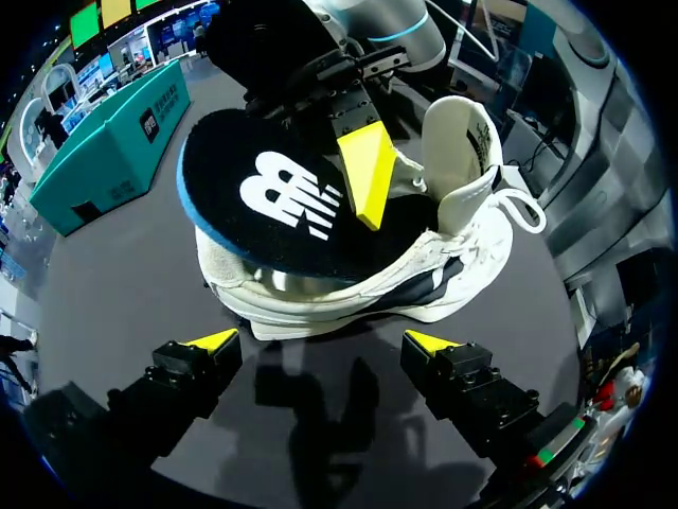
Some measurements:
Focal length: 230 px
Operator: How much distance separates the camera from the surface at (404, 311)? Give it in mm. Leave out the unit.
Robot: 179
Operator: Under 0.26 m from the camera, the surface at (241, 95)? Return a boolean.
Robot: false
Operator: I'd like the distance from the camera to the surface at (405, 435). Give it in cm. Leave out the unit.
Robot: 14.0
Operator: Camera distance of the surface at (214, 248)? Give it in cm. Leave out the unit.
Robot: 9.9
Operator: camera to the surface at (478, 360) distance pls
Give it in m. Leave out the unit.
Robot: 0.066
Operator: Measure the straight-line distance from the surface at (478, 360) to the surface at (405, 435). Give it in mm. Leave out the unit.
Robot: 139
